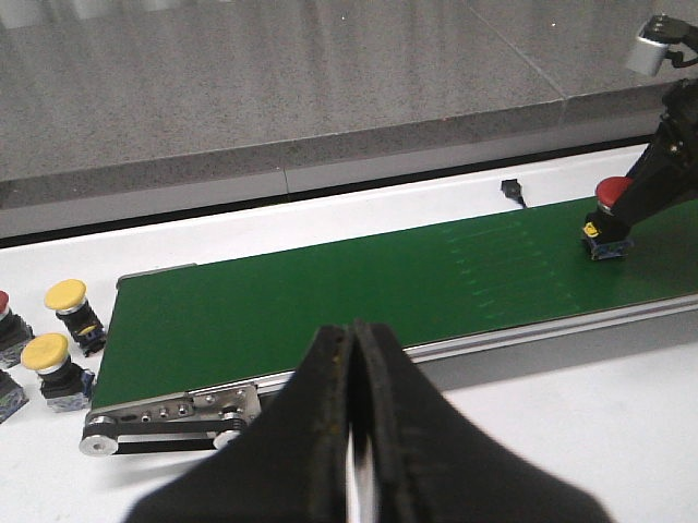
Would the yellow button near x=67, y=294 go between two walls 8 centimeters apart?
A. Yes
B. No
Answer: A
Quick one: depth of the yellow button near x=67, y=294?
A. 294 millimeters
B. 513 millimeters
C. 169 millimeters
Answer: B
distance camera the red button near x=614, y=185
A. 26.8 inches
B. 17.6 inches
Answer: B
